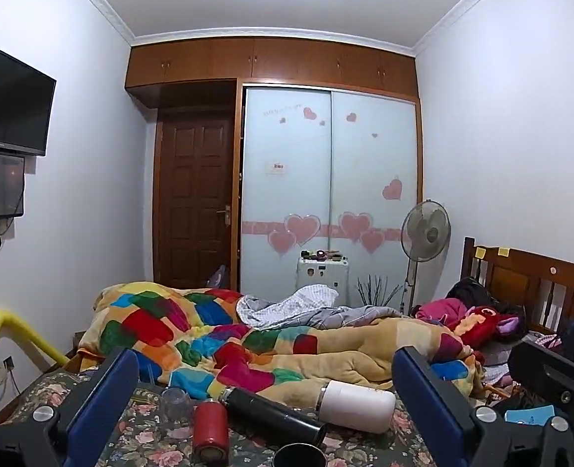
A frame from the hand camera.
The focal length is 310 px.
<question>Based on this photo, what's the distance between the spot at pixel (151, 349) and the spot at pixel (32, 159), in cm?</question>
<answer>127.0</answer>
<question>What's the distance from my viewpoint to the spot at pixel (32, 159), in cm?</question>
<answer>117.5</answer>
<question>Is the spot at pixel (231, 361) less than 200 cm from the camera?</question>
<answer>Yes</answer>
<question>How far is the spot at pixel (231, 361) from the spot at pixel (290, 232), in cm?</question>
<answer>166.3</answer>
